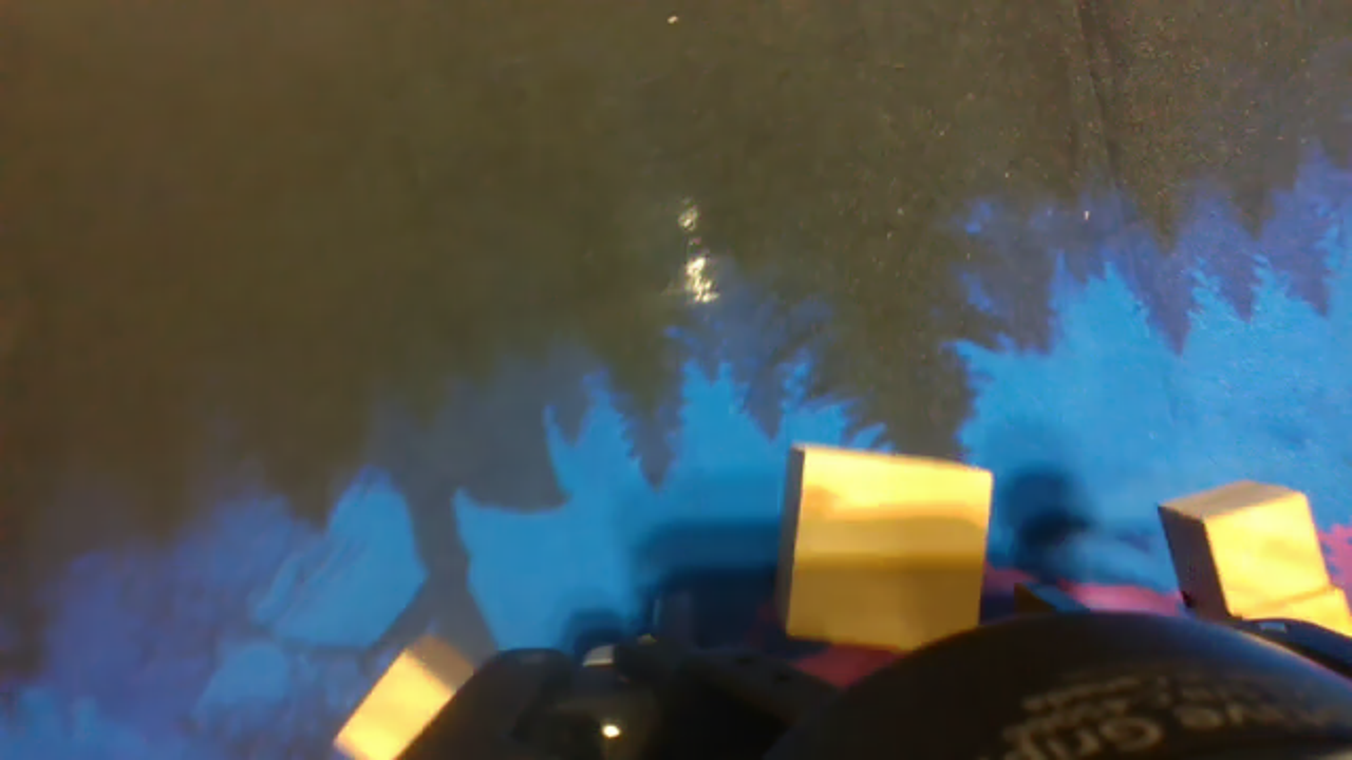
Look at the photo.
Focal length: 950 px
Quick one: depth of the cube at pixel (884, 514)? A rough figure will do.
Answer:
The cube at pixel (884, 514) sits about 26 cm away.
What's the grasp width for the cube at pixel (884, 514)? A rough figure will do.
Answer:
That'd be about 5 cm.
